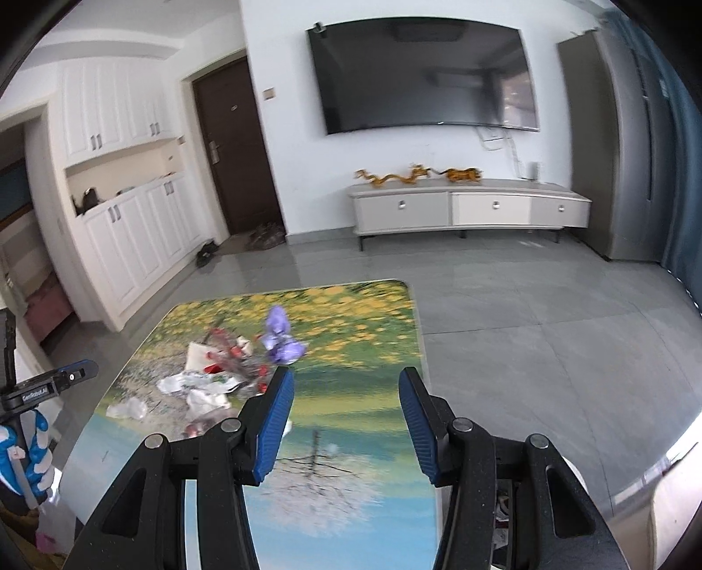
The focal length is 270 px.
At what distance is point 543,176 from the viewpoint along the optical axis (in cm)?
161.5

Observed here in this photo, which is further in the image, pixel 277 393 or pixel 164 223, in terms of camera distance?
pixel 164 223

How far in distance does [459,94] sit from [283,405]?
2024mm

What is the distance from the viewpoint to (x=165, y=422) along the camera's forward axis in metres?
0.291

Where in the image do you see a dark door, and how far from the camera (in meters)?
(237,153), 2.361 meters

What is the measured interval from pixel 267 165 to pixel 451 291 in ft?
6.868

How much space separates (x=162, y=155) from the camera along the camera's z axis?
2.133 metres

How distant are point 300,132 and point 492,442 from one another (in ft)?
6.741

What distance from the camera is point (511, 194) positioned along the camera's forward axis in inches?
58.11

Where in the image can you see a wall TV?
(422, 73)

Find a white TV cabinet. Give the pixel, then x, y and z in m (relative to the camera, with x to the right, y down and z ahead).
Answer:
[470, 210], at (0.767, -0.491, 1.583)

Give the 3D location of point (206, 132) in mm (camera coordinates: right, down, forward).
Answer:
(-1520, -1662, 2263)

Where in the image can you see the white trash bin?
(578,474)

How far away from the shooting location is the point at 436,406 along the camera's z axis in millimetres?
82

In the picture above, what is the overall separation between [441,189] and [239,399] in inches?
63.17

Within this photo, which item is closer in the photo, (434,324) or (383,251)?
(434,324)

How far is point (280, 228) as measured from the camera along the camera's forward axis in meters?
2.287

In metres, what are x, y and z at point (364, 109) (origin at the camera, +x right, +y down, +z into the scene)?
(0.092, -1.182, 1.538)

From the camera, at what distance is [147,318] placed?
62.54 inches

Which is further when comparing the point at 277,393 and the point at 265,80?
the point at 265,80

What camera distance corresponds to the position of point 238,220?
2.751 meters
